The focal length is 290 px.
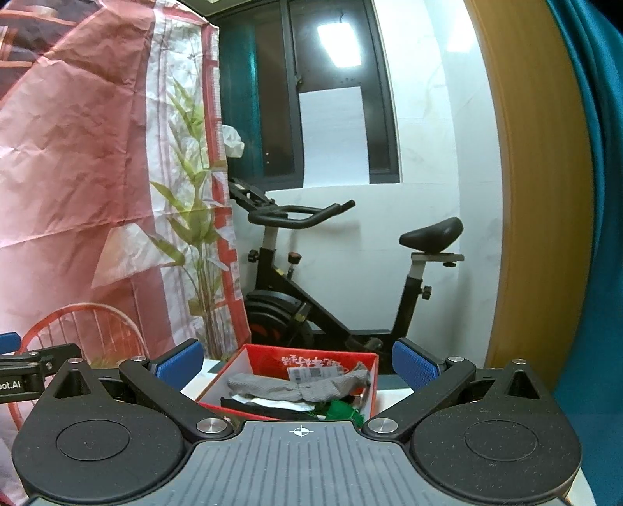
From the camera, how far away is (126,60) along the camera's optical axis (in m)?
0.470

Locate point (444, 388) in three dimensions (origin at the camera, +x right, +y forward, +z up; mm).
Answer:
(43, 74, -35)

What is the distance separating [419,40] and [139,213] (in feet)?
4.483

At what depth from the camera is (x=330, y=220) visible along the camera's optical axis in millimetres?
1313

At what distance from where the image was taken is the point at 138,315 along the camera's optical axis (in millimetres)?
614

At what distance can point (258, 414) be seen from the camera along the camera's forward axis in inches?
17.68

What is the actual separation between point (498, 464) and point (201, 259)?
0.895 metres

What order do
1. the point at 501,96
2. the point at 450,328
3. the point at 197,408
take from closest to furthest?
the point at 197,408, the point at 501,96, the point at 450,328

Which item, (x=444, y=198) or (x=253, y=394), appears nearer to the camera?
(x=253, y=394)

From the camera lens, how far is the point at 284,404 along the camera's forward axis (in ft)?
1.624

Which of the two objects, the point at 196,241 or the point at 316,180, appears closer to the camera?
the point at 196,241

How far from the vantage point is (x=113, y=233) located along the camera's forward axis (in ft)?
1.766

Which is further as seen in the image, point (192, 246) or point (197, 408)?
point (192, 246)

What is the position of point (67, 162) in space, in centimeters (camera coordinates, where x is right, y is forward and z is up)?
(-44.8, 39.9, 21.1)

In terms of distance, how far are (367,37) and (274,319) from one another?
1505 mm

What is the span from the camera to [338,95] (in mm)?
1275

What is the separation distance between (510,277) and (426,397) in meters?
0.741

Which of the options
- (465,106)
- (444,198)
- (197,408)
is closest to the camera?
(197,408)

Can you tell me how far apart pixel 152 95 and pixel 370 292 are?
1175 millimetres

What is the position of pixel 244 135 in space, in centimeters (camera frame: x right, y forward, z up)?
(-31.4, 152.0, 77.7)

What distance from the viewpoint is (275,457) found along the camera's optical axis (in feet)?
0.168

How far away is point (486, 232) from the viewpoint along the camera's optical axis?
31.71 inches

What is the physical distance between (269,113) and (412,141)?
2.633ft
